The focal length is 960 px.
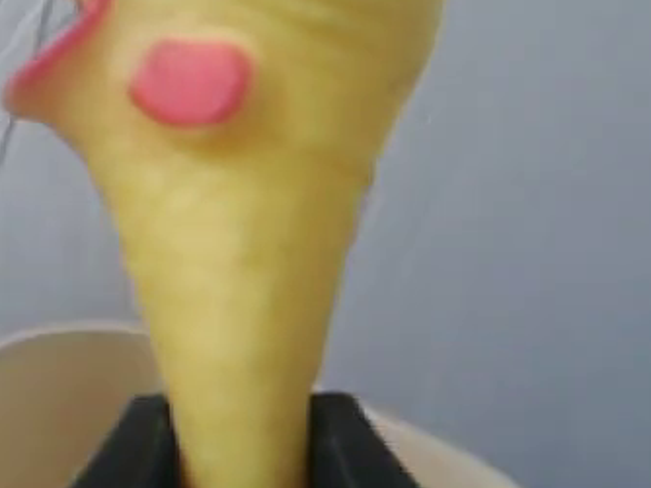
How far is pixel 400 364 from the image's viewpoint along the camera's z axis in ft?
1.311

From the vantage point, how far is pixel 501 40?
1.103ft

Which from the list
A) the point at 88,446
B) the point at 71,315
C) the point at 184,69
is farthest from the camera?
the point at 71,315

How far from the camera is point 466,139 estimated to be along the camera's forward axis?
0.353m

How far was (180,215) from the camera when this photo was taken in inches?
3.91

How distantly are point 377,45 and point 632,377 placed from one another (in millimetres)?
304

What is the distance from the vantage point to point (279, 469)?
0.100 meters

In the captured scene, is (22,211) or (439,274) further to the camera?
(22,211)

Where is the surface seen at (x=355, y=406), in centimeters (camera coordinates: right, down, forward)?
(0.3, 1.9, 11.2)

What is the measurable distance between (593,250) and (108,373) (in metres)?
0.182

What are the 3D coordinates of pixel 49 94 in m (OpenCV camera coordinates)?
(-0.030, -0.016, 0.103)

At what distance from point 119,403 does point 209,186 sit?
21.4 centimetres

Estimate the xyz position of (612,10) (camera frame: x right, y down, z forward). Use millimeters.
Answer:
(94, -77, 325)

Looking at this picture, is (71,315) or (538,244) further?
(71,315)

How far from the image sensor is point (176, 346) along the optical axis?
3.99 inches

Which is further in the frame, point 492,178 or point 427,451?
point 492,178

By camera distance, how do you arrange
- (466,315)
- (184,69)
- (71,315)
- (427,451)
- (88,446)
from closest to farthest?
(184,69) → (427,451) → (88,446) → (466,315) → (71,315)

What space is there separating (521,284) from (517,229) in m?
0.023

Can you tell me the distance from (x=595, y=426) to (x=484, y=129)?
12.9 centimetres

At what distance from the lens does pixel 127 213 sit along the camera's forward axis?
0.337ft

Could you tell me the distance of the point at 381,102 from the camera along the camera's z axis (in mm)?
109

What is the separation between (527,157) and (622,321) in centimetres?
7.3

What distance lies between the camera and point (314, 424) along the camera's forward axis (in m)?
0.106
